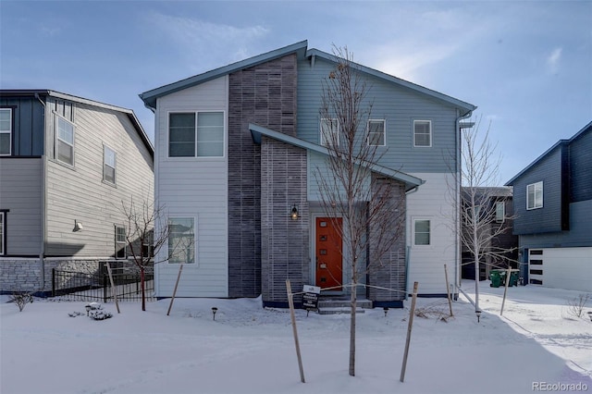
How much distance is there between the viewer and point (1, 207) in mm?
11547

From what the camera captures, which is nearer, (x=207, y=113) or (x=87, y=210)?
(x=207, y=113)

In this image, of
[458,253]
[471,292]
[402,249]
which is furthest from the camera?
[471,292]

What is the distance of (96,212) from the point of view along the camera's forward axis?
47.4 feet

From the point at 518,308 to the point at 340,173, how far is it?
27.7 ft

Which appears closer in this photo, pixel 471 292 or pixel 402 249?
pixel 402 249

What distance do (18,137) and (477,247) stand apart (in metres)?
13.6

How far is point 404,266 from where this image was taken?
10.5 metres

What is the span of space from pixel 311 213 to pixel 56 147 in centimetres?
822

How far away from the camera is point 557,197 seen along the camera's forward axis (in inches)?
690

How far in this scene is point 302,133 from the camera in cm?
1197

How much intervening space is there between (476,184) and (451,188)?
3.48 feet

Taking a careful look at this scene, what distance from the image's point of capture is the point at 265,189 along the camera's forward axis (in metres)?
9.93

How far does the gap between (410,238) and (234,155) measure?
5.97 meters

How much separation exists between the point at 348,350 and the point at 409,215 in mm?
6479

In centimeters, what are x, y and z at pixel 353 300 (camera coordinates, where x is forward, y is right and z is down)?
(523, 79, 141)

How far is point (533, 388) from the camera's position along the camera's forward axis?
5.00m

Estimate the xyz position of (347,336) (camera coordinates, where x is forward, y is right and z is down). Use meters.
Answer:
(7.52, 1.01, 2.73)

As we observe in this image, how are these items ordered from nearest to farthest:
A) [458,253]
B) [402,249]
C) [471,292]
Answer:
[402,249], [458,253], [471,292]

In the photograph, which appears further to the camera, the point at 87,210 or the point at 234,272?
the point at 87,210

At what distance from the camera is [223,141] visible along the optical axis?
11.3m

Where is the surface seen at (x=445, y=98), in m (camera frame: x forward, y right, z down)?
(11.98, 4.67, -3.08)

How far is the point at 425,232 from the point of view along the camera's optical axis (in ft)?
39.7
